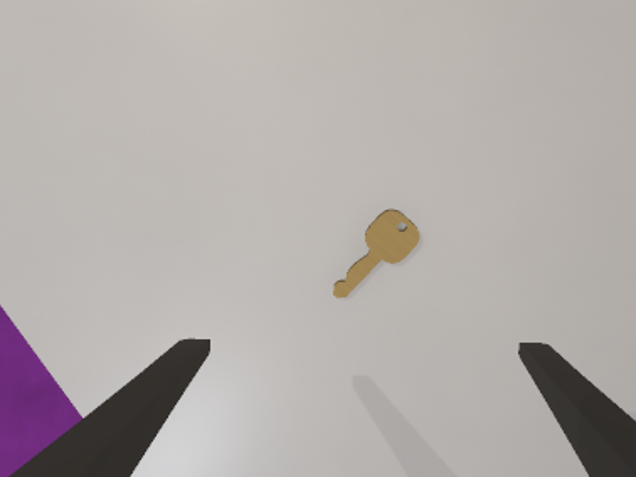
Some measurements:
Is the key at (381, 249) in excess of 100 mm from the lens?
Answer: Yep.
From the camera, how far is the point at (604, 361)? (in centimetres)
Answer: 17.5 cm.
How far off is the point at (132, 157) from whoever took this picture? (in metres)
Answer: 0.175 m.
